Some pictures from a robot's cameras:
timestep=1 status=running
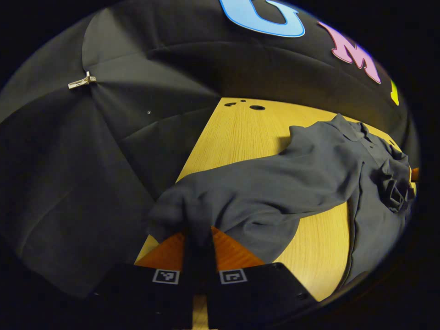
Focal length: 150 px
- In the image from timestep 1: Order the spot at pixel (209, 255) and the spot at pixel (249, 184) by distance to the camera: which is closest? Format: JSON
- {"answer": "spot at pixel (209, 255)"}
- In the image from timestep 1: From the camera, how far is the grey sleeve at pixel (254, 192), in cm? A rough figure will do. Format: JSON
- {"answer_cm": 16}
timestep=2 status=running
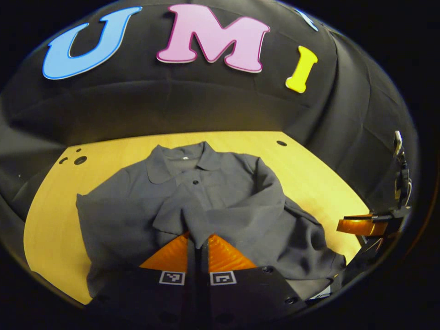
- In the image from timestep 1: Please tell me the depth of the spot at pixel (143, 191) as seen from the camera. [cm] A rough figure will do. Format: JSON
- {"answer_cm": 54}
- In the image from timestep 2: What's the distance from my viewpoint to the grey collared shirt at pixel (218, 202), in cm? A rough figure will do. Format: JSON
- {"answer_cm": 31}
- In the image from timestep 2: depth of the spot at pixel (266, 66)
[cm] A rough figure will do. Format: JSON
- {"answer_cm": 41}
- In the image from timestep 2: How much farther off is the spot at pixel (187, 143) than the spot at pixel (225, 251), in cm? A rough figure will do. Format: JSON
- {"answer_cm": 42}
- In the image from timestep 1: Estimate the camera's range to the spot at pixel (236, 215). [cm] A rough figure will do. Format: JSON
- {"answer_cm": 14}
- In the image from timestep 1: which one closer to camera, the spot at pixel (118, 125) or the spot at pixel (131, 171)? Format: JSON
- {"answer": "spot at pixel (118, 125)"}
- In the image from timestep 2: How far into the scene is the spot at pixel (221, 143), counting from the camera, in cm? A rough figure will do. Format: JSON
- {"answer_cm": 55}
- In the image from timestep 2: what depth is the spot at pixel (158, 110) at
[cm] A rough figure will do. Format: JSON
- {"answer_cm": 44}
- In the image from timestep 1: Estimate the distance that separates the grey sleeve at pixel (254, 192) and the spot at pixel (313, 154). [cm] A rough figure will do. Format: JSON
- {"answer_cm": 13}
